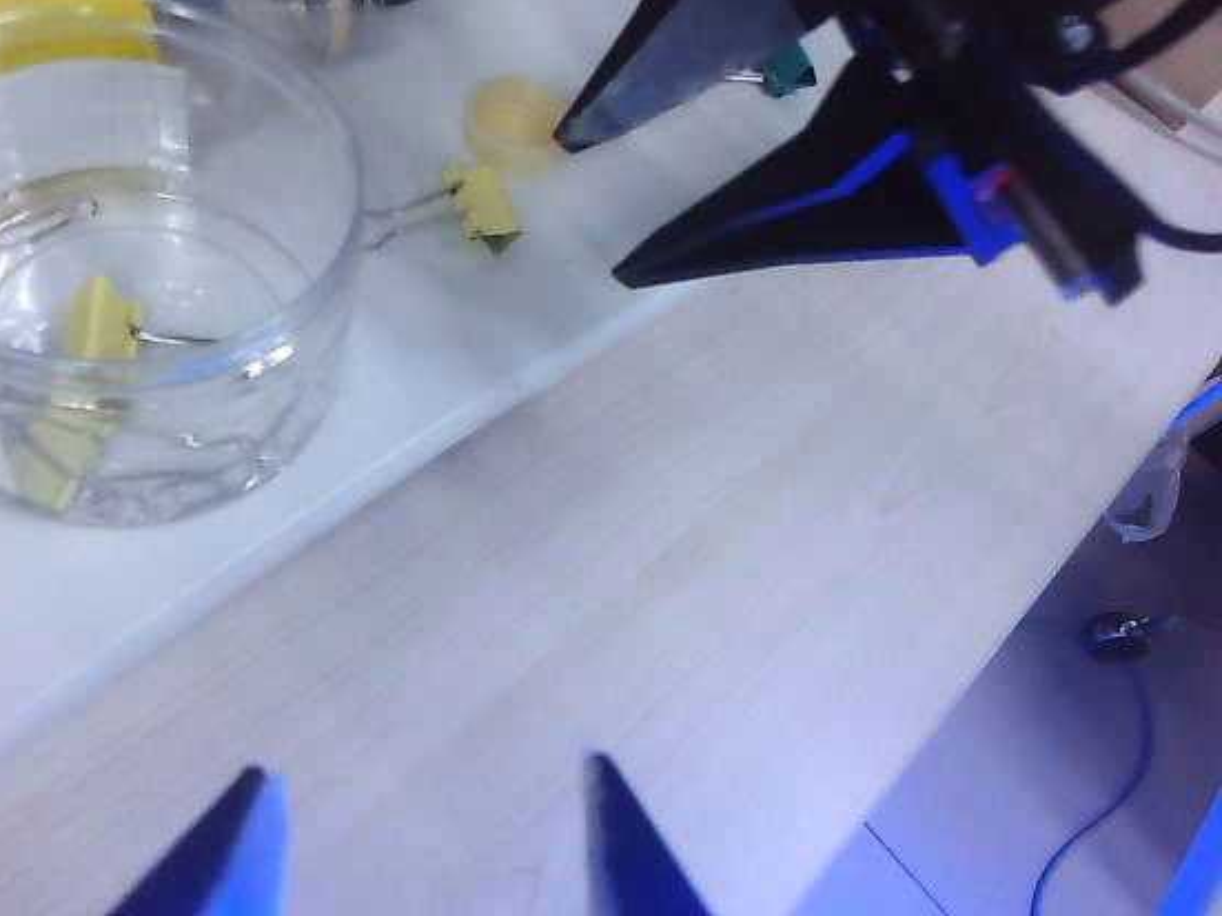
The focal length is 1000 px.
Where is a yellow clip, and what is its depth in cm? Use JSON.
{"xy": [480, 196], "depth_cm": 29.3}
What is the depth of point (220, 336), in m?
0.258
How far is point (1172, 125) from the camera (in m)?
0.522
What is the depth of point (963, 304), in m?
0.421
